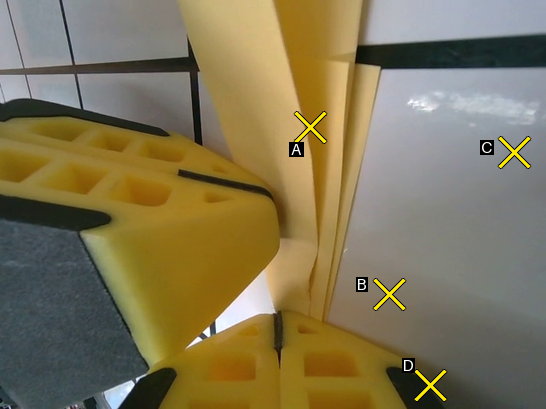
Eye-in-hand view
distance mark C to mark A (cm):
3.4
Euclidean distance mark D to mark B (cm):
2.0
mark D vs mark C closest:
mark C
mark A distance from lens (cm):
6.6
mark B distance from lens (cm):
6.9
